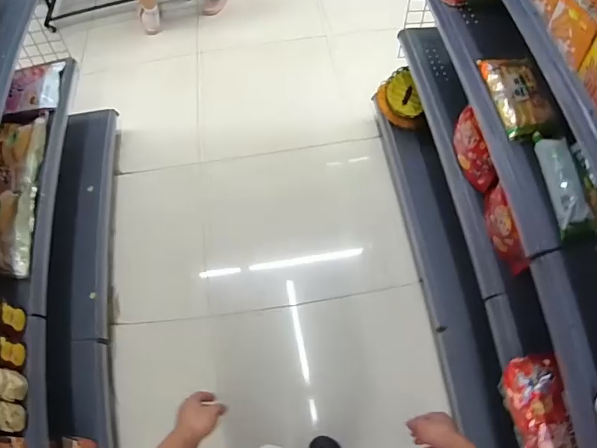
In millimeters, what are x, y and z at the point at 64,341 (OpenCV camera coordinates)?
(-727, 381, 1335)

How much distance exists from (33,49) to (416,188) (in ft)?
4.80

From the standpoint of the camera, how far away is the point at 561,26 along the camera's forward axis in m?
0.62

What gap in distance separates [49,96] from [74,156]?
325 mm

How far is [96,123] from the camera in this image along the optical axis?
174.3 centimetres

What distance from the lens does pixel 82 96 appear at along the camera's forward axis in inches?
80.56

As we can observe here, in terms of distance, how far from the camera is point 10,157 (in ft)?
4.14

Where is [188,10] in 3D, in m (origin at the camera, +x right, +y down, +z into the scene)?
(-0.584, -1.087, 2.258)

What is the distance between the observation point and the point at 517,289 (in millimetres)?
1099

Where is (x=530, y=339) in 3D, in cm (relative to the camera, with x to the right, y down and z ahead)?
(55.1, 29.2, 103.9)

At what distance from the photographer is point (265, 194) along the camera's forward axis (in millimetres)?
1779

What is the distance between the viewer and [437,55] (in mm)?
1428

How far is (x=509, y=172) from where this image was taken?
0.91 meters

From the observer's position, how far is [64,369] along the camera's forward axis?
4.302 ft
